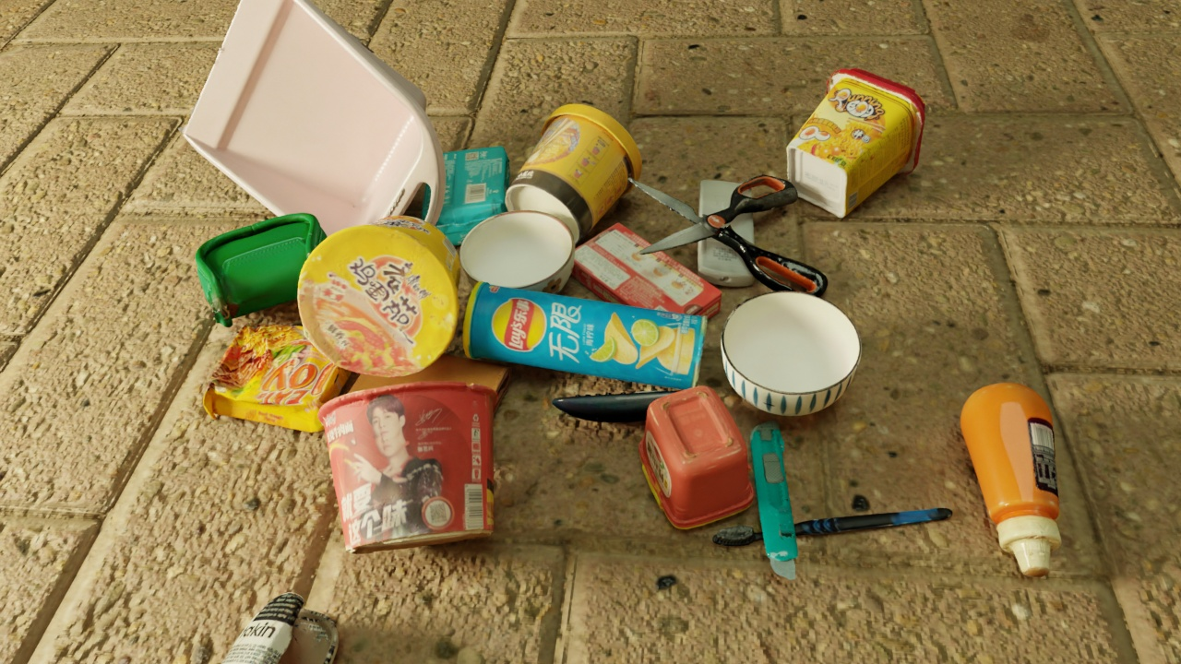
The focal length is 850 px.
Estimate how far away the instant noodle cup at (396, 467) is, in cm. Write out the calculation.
Opposite edges: (330, 467), (493, 467)
True size ≈ 12.3 cm
Size in pixels = 493 - 330 = 163 px
Distance = focal length × true size / size in pixels = 850 × 12.3 / 163 = 64.1 cm
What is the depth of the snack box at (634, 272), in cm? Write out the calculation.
Opposite edges: (589, 239), (708, 318)
True size ≈ 14.3 cm
Size in pixels = √((708 - 589)² + (318 - 239)²) = 143 px
Distance = focal length × true size / size in pixels = 850 × 14.3 / 143 = 85.0 cm
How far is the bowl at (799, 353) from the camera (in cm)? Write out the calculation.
Opposite edges: (721, 353), (860, 353)
True size ≈ 12.1 cm
Size in pixels = 860 - 721 = 139 px
Distance = focal length × true size / size in pixels = 850 × 12.1 / 139 = 74.0 cm
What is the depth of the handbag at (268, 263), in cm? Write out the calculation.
Opposite edges: (201, 286), (325, 236)
True size ≈ 13.5 cm
Size in pixels = √((325 - 201)² + (286 - 236)²) = 134 px
Distance = focal length × true size / size in pixels = 850 × 13.5 / 134 = 85.6 cm
